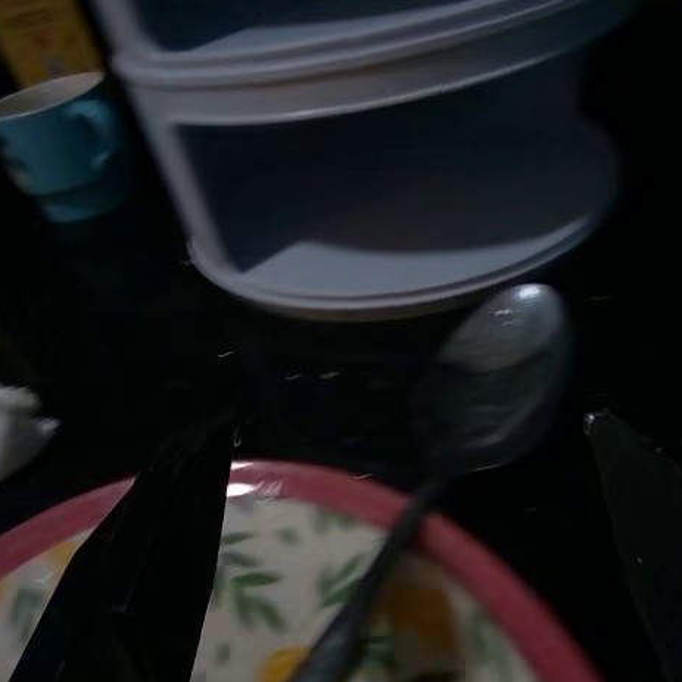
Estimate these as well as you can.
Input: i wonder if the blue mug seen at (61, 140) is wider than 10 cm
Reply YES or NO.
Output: NO
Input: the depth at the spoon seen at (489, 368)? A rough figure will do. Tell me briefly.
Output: Roughly 22 cm from the viewpoint.
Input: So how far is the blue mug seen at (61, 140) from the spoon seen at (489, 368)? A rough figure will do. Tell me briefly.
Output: approx 31 cm
